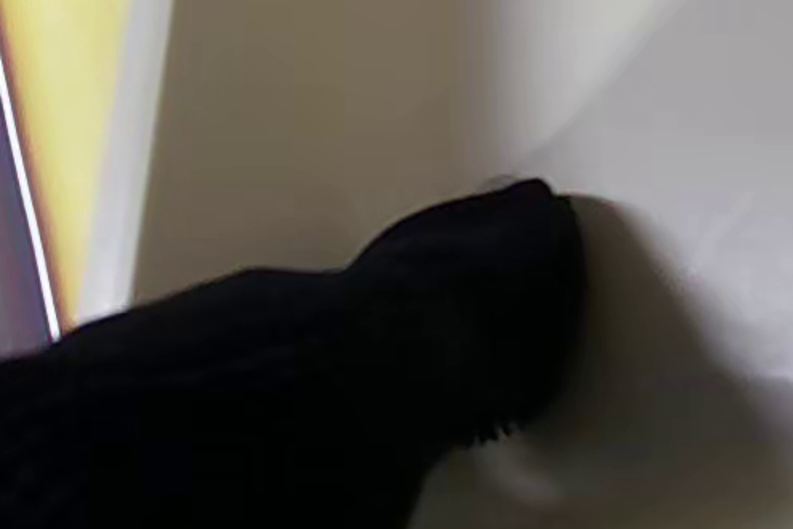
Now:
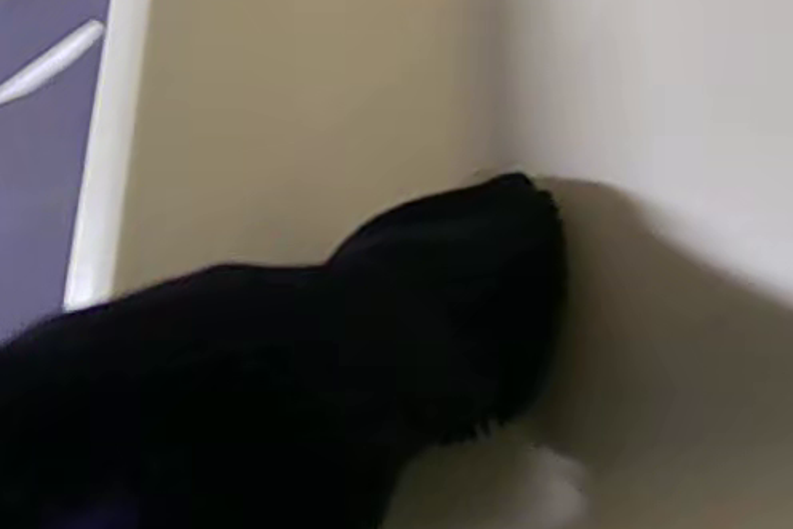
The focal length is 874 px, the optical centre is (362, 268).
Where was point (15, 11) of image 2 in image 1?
out of view
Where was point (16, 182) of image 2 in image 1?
out of view
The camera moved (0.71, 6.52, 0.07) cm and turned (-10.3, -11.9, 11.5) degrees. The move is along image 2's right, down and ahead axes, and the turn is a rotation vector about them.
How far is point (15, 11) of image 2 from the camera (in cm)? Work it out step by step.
Match in image 1: out of view, so can't triangulate
Depth by eye ≈ 48.5 cm
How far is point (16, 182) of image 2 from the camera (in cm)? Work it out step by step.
Match in image 1: out of view, so can't triangulate
Depth by eye ≈ 48.9 cm
